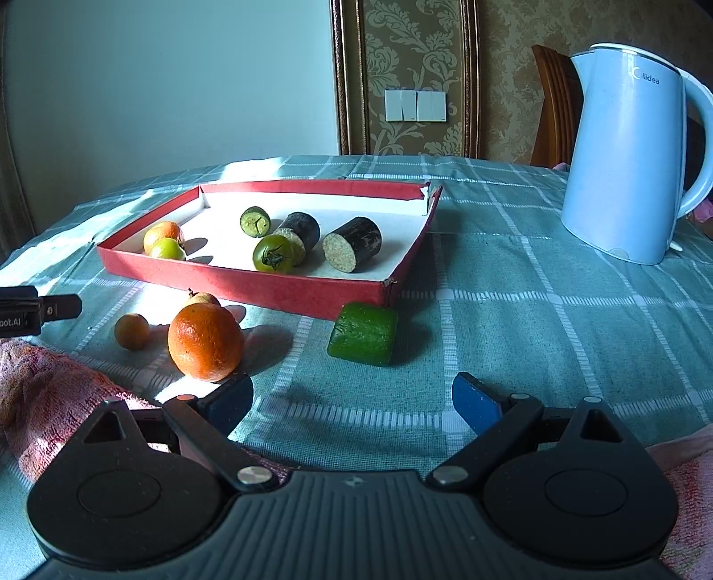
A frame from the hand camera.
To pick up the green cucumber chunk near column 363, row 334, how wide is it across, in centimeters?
3.2 centimeters
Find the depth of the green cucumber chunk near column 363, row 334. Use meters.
0.167 meters
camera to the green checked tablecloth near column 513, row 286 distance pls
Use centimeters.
23.4 centimeters
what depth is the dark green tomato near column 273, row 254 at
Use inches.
9.3 inches
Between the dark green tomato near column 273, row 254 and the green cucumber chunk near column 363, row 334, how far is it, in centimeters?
10.5 centimeters
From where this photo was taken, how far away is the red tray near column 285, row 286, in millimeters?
201 millimeters
